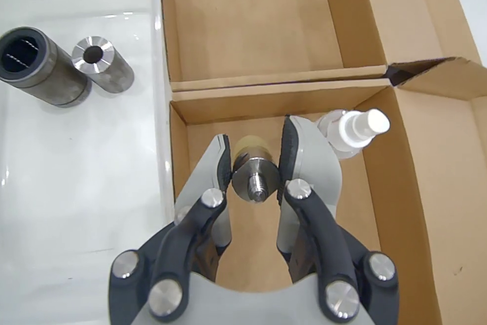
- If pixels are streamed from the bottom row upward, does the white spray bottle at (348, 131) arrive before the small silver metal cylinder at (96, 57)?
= yes
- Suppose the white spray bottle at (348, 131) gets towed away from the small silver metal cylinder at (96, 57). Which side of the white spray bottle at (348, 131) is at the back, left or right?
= left
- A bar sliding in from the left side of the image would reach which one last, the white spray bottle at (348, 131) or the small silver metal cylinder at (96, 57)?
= the white spray bottle
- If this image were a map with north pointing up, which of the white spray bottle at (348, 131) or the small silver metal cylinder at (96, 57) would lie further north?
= the small silver metal cylinder
